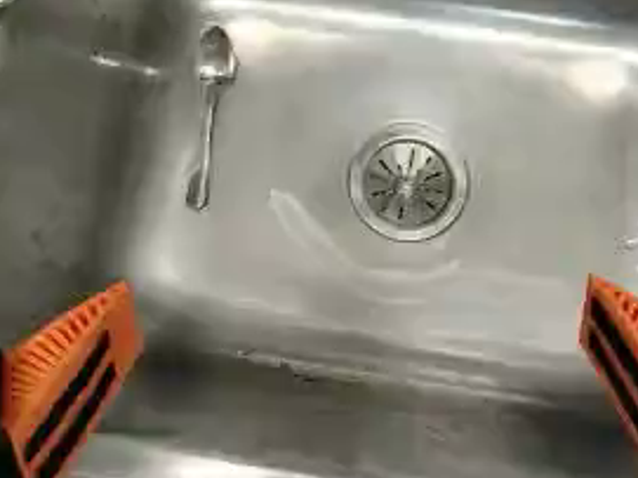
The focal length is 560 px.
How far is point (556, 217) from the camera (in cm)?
52.1
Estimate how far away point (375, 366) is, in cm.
48.1
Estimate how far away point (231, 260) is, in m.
0.512
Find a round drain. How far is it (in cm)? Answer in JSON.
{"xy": [408, 189], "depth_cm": 53.3}
